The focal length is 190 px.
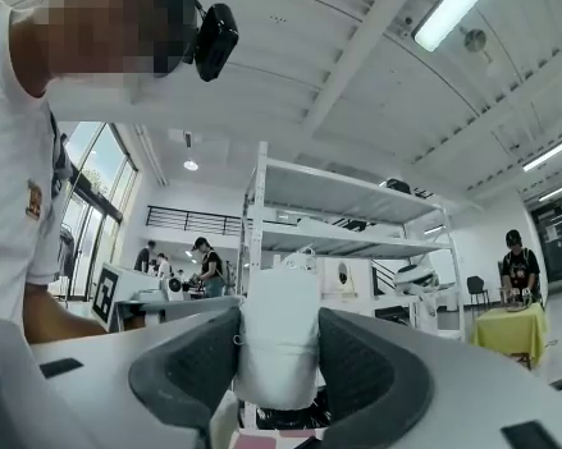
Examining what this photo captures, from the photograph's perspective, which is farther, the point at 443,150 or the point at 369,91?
the point at 443,150

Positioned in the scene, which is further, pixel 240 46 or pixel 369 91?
pixel 369 91

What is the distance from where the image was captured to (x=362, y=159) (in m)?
2.370

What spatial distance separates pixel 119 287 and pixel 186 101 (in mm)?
2256

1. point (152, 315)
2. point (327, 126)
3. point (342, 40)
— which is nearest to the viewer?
point (152, 315)

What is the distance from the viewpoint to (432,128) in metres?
1.982

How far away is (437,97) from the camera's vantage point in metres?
1.547

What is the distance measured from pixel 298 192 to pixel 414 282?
1246mm

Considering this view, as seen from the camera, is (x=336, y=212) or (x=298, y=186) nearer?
(x=298, y=186)

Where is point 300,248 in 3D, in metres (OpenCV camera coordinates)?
(0.157, 0.200, 1.573)

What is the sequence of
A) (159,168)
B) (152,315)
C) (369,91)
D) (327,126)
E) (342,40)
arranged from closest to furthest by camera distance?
(152,315)
(342,40)
(369,91)
(327,126)
(159,168)

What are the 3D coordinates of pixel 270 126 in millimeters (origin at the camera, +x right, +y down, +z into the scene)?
(-115, -1125, 2040)

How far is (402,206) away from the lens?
173.0 centimetres

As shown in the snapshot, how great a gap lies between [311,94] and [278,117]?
19.56 inches

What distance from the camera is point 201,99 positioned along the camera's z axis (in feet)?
5.822

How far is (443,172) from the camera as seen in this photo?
2820mm

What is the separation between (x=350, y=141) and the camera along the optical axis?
234.4cm

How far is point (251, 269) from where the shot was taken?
0.937 m

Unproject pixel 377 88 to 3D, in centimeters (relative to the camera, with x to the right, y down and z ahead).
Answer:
(100.1, -139.0, 161.1)

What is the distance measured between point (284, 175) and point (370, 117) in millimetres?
1544

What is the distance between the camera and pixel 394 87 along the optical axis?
5.113ft

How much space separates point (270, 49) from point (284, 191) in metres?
1.284

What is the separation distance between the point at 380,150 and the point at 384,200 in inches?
53.26
